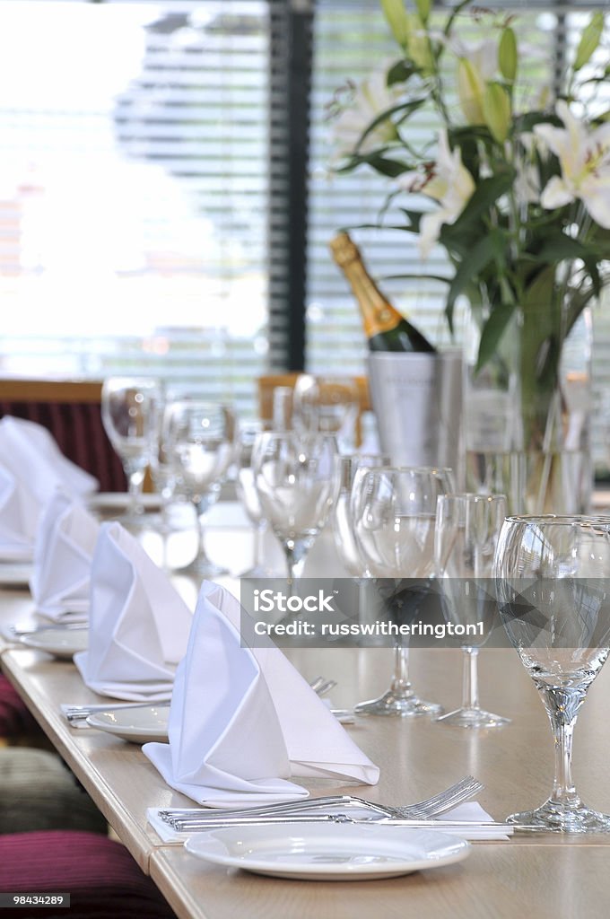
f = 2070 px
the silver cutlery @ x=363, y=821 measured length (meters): 0.21
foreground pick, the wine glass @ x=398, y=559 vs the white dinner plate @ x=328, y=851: white dinner plate
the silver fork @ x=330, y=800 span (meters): 0.19
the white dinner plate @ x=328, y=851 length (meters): 0.16
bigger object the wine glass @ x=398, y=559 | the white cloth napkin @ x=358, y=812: white cloth napkin
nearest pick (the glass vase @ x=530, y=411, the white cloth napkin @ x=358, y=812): white cloth napkin
